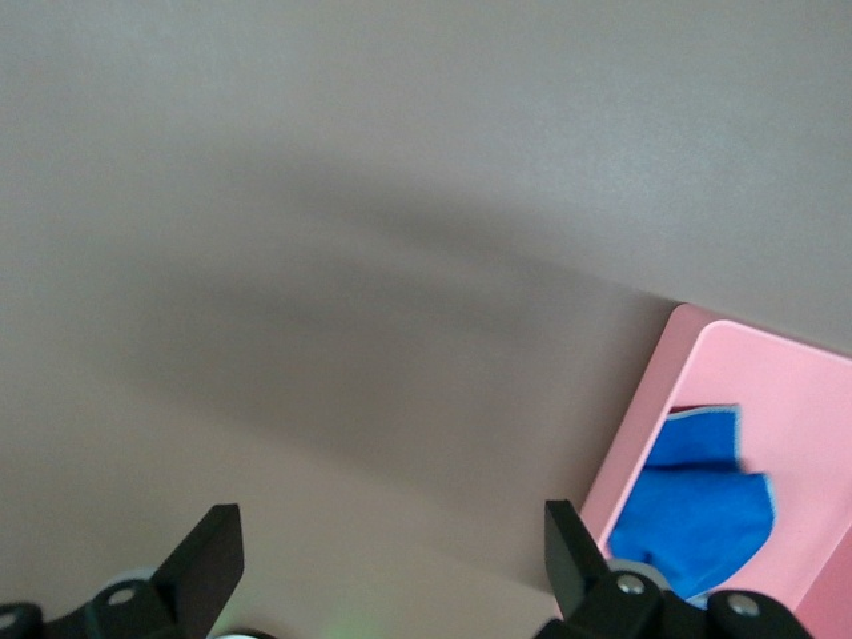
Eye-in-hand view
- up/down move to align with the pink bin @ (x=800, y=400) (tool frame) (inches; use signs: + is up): -1.7
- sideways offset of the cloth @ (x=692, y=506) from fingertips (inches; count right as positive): 9.4
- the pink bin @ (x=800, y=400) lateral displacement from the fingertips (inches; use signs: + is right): 13.4
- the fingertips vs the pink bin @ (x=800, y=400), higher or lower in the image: lower
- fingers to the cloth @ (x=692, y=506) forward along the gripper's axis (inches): 10.2
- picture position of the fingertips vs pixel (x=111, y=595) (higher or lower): higher
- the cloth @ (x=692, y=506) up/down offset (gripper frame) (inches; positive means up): -5.1
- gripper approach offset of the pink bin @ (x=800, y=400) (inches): 11.0
